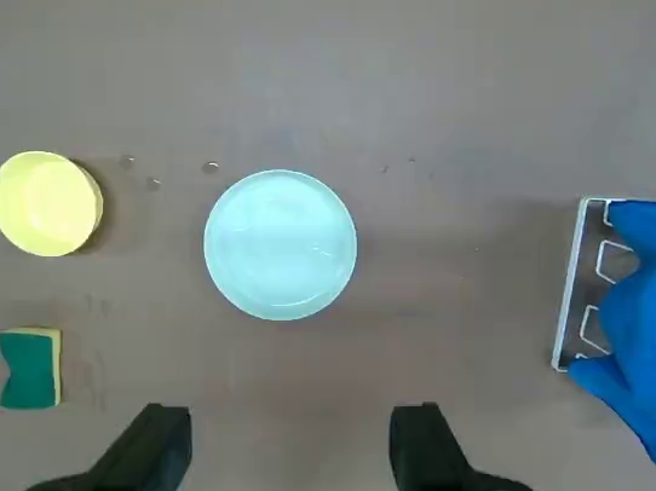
### Which side of the image would the IKEA plate at x=278, y=244 move toward on its way to the small white rack at x=580, y=284, the left or the right?
Options: left | right
right

### To get to the yellow dish at x=46, y=204 in this view, which way must the IKEA plate at x=278, y=244 slide, left or right?
Options: right | left
left

### Is the IKEA plate at x=278, y=244 too wide to fit between gripper fingers opened all the way to 8.2 cm?
Options: No | Yes
Yes

### If the robot picked up the small white rack at x=580, y=284 and carried it over to the yellow dish at x=46, y=204, would it move up or down in the image?
Options: down | up
up

